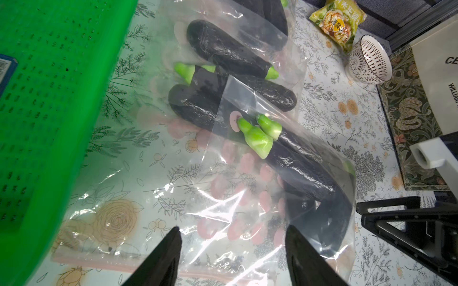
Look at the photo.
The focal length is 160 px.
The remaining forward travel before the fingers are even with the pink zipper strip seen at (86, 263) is 0.030 meters.
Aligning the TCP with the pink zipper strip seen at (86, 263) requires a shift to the left.
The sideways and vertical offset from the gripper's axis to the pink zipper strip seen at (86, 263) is 0.146 meters to the left and 0.087 meters down.
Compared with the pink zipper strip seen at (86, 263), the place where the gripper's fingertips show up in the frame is higher.
